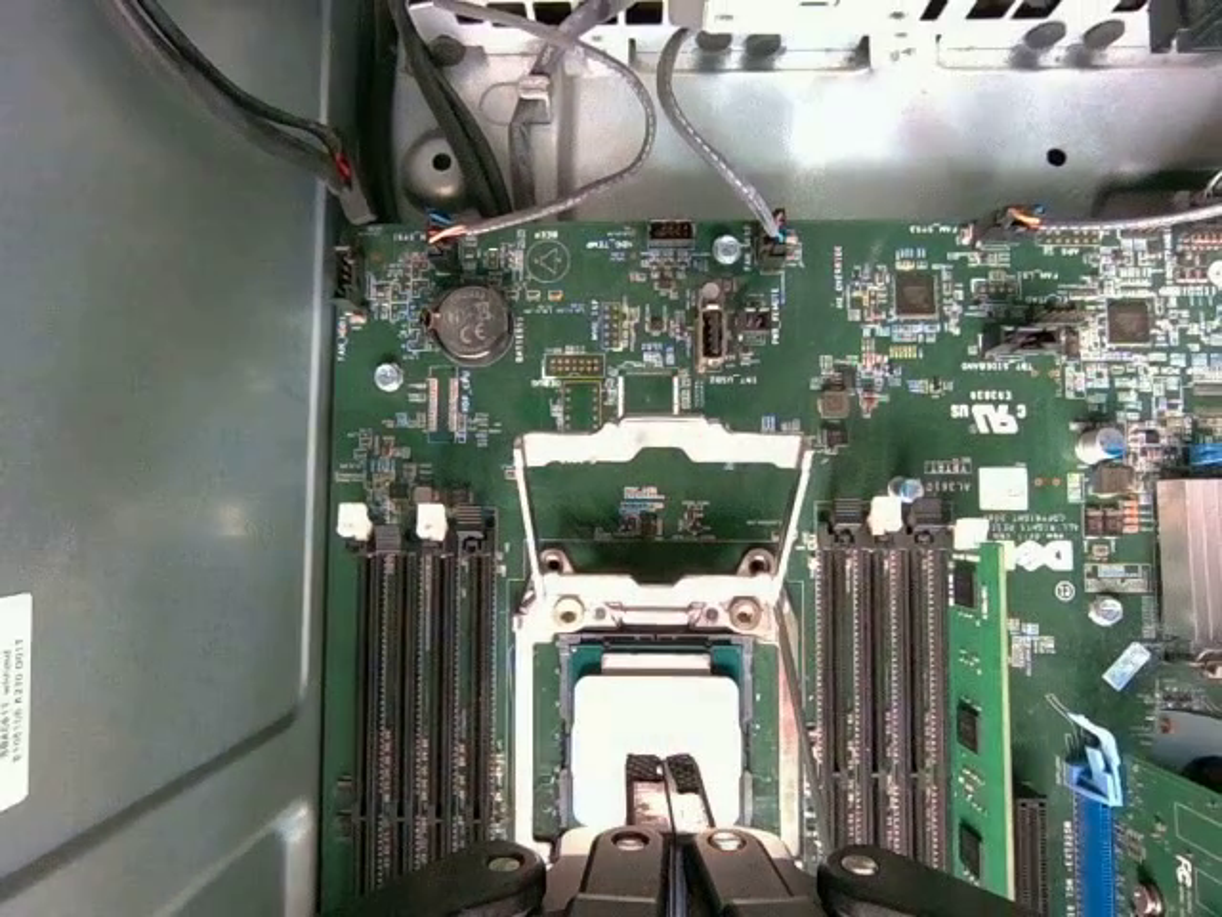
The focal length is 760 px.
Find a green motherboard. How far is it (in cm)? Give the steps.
Pixel: (940, 425)
Opposite edges: (329, 564), (1177, 570)
Span in pixels = sqrt((1177 - 329)^2 + (570 - 564)^2) = 848 px
True span: about 22.7 cm
Distance = focal length * true span / span in pixels = 760 * 22.7 / 848 = 20.3 cm
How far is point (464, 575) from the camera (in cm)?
20.5
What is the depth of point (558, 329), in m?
0.212
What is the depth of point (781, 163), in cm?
22.7
